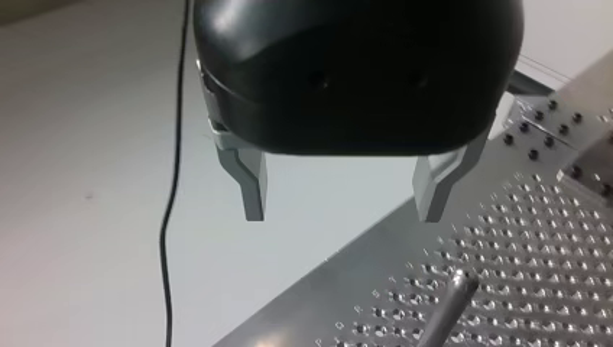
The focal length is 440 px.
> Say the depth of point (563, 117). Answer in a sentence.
The camera is 19.4 in from point (563, 117).
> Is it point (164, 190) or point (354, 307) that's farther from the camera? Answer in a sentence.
Point (164, 190) lies farther out.
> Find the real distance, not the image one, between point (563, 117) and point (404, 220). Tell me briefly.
Somewhere around 9.6 in.
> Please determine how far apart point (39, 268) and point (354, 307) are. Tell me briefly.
Around 10.4 in, point to point.
